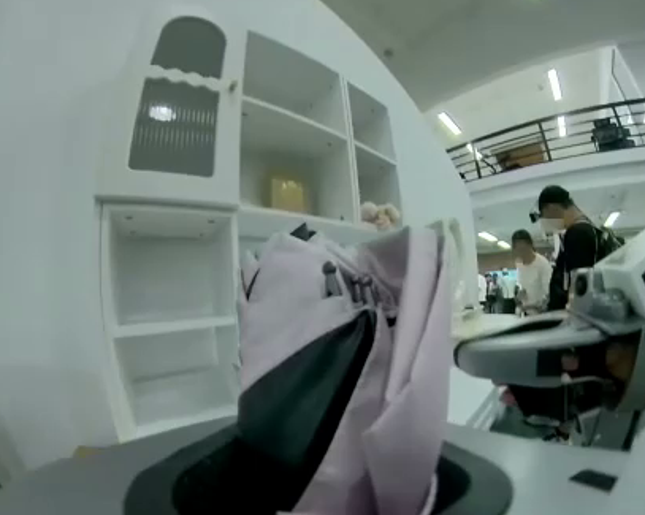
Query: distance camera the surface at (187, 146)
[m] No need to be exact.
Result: 0.46
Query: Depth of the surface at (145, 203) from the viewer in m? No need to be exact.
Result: 0.40
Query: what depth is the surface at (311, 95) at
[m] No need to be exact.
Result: 0.94
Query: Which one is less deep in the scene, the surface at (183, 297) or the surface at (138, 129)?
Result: surface at (138, 129)
